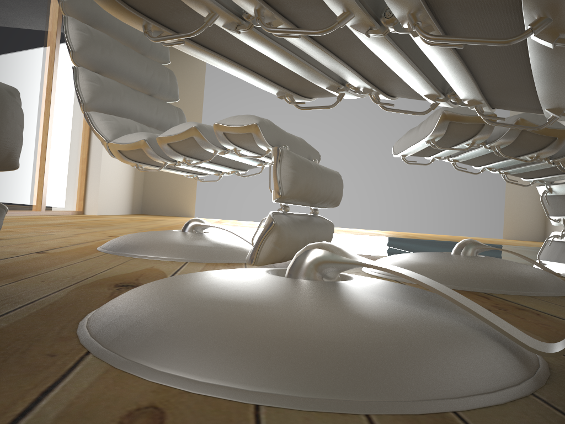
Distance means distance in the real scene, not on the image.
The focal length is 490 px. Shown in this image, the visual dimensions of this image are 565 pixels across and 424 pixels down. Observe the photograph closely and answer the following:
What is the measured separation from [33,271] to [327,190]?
0.79m

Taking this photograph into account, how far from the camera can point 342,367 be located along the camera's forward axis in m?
0.39

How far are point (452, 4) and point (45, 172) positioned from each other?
390cm

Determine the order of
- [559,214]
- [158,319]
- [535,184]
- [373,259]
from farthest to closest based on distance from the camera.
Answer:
[535,184], [373,259], [559,214], [158,319]

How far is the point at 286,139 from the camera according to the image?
1368 millimetres

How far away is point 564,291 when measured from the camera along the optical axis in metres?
1.14

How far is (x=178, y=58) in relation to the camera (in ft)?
22.8

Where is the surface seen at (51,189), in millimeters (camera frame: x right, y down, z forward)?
(-1869, -62, 3959)

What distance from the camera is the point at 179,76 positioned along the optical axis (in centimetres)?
695

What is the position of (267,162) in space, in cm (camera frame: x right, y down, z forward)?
(-5, -11, 157)

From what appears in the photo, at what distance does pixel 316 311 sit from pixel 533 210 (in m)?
7.82

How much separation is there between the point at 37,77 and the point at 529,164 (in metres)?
3.40

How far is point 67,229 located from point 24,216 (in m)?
1.37

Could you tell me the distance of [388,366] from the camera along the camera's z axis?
40 cm

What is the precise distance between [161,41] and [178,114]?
50.4 inches

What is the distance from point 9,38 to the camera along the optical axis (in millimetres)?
3099

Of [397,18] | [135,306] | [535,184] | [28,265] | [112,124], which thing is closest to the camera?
[397,18]

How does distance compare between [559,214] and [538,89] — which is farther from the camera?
[559,214]

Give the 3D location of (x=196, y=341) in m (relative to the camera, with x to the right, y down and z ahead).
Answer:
(-0.07, 0.12, 0.42)

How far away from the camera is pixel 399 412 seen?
363 millimetres

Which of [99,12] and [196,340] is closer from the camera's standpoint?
[196,340]

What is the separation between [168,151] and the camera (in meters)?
1.30

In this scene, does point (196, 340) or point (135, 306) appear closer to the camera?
point (196, 340)
